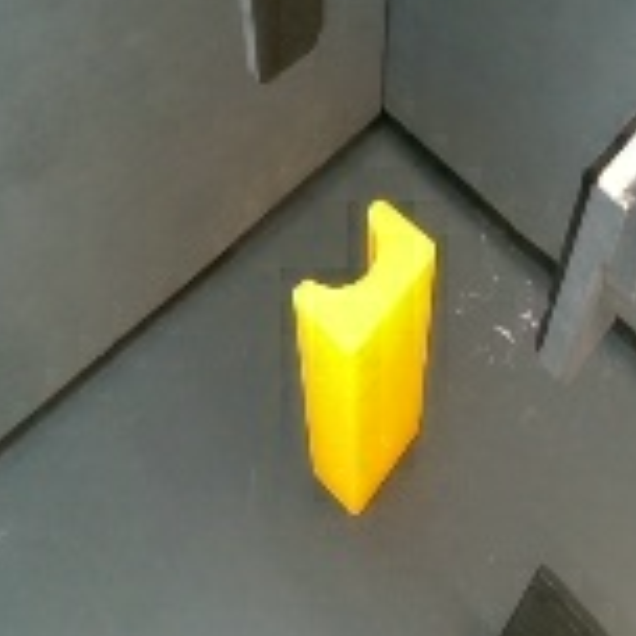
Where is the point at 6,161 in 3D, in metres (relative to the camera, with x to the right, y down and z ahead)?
(-0.144, -0.055, 0.314)

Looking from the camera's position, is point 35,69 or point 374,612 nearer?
point 374,612

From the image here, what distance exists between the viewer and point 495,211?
0.38 m

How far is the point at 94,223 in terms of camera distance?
0.33 meters

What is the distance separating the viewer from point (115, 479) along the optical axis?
31.5 cm

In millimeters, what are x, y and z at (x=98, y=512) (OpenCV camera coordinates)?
(-100, 67, 308)

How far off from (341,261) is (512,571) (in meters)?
0.15

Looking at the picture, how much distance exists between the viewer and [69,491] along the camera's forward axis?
0.31 meters

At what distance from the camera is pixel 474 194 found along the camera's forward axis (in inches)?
15.06

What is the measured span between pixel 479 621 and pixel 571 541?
5.1 cm

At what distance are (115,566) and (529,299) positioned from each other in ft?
0.75

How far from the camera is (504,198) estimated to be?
14.19 inches

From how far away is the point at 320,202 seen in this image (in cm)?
38.7

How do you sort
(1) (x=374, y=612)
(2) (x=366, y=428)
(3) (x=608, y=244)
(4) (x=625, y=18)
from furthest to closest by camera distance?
(4) (x=625, y=18)
(1) (x=374, y=612)
(2) (x=366, y=428)
(3) (x=608, y=244)

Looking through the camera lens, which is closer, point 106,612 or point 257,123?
point 106,612

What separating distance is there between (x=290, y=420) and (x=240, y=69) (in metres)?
0.15

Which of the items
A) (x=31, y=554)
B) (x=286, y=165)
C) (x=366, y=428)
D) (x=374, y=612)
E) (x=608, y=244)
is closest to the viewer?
(x=608, y=244)

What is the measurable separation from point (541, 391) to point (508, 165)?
10.0cm

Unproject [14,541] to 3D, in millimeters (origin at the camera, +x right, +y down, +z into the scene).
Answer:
(-135, 75, 305)

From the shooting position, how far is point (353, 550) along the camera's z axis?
11.47 inches

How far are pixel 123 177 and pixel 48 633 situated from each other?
0.16 m

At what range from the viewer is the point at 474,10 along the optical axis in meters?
0.37

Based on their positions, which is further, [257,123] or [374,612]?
[257,123]
